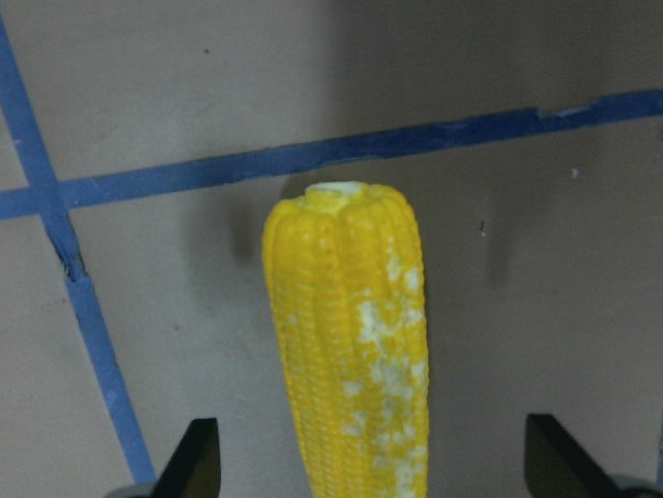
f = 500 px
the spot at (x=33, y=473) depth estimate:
19.5 cm
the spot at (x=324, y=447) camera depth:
17.1 cm
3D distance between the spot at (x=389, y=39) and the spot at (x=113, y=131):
8.6 cm
